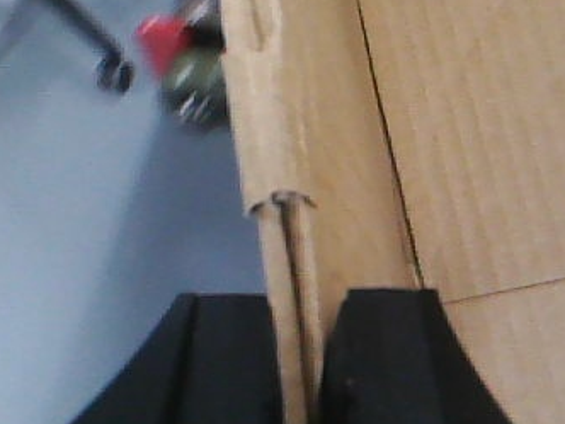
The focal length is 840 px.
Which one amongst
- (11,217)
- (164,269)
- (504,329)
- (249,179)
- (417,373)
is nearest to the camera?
(417,373)

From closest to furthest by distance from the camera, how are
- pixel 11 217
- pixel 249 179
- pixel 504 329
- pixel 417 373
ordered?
pixel 417 373
pixel 249 179
pixel 504 329
pixel 11 217

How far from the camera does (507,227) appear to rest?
293 mm

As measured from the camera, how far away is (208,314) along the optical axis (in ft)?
0.338

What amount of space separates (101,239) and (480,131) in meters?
1.075

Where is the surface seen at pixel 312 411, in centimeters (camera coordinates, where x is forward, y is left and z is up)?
(10.2, -0.3, -2.3)

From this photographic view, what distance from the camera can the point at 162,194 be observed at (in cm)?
147.9

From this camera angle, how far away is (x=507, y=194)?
11.61 inches

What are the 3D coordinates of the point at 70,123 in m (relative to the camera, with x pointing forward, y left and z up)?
(1.200, 0.303, 0.127)

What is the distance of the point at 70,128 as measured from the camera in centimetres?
120.4

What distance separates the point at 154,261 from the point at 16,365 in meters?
0.370

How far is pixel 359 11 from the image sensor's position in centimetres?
31.7

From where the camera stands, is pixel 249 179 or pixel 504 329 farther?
pixel 504 329

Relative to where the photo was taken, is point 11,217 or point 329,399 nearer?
point 329,399

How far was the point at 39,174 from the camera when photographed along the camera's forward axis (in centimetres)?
107.0

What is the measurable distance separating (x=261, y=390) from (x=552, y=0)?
0.254 m

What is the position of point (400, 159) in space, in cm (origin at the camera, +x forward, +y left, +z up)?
(30.1, -4.3, 1.9)

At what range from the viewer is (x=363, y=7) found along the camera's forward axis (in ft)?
1.045

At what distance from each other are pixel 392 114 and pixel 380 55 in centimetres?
2.4

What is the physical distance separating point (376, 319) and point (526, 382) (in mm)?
195

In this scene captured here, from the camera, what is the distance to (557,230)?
289 mm

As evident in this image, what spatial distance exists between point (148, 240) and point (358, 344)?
1.335m
